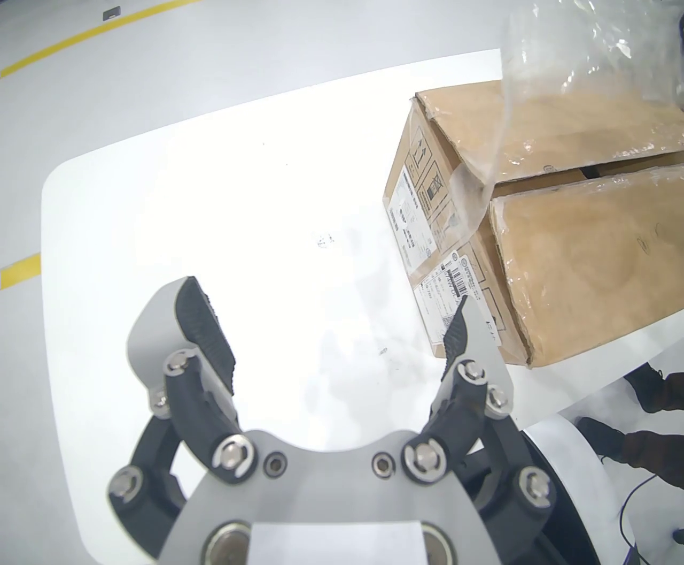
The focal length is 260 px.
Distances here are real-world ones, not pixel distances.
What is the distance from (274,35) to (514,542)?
1.895 meters

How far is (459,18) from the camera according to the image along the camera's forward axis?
136.4 centimetres

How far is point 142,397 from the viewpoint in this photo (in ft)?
1.017

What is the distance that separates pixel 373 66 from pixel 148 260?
4.824ft

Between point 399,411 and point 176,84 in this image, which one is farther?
point 176,84

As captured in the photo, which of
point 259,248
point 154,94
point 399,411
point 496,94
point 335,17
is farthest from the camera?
point 335,17

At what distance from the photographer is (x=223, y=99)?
3.857 feet

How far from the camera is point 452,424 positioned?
0.069m

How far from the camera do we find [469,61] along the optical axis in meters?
0.445

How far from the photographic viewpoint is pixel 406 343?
0.329 metres

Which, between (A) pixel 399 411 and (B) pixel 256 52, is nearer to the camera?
(A) pixel 399 411

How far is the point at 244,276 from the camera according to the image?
34.9 cm

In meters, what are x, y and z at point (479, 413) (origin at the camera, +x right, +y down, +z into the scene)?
(0.043, 0.038, 0.072)

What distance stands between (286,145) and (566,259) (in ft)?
1.270

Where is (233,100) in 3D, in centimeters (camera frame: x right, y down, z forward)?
(-46.9, -87.5, 117.6)

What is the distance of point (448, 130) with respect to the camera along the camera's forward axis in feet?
0.678

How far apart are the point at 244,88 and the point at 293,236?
4.156 feet
